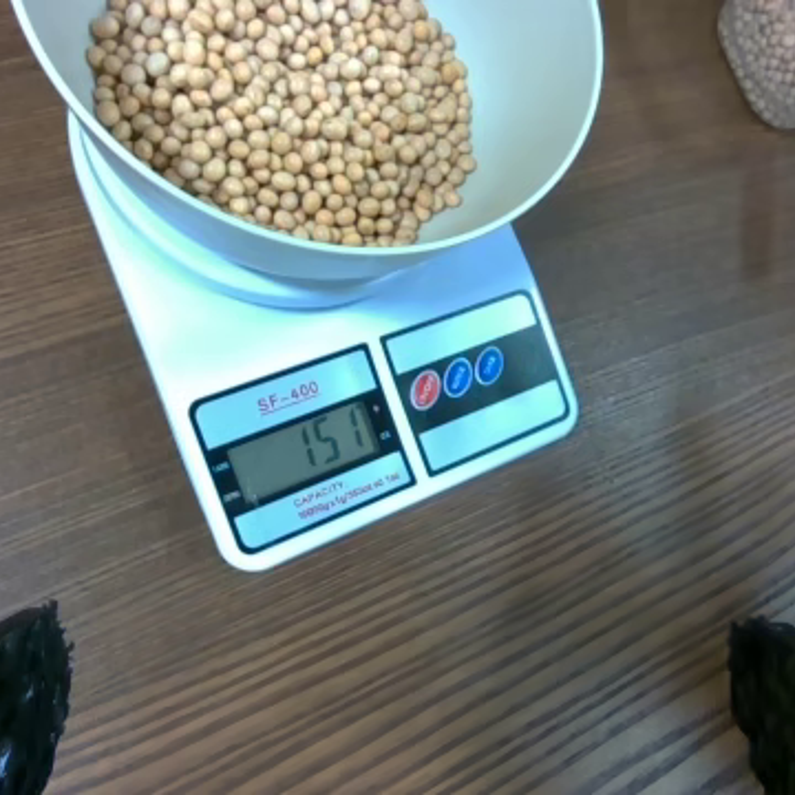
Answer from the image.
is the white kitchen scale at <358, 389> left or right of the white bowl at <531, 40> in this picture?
left
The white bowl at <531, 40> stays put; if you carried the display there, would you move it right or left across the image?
right
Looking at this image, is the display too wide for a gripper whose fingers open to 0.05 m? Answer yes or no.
no
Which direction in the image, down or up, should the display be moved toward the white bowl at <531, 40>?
up
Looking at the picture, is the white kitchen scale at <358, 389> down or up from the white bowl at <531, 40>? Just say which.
down
